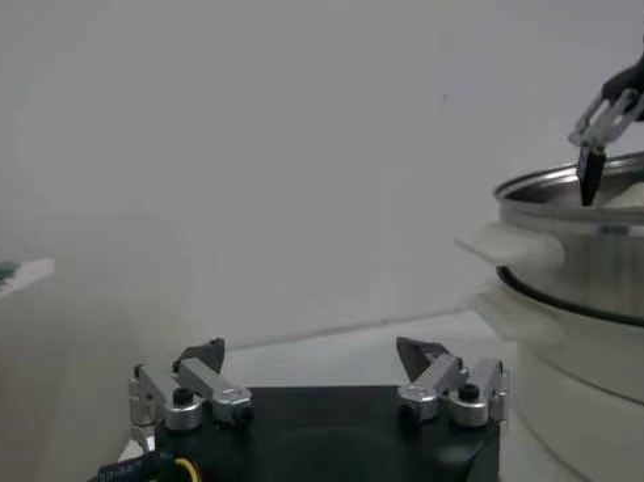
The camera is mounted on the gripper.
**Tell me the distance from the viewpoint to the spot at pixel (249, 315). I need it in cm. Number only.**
68.0

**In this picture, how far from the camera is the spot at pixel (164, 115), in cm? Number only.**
60.6

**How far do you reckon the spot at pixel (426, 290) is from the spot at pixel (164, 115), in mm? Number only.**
475

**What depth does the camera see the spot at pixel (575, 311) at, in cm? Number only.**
30.2

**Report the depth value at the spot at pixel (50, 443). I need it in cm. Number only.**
70.5

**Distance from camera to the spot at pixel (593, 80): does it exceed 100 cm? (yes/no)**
no

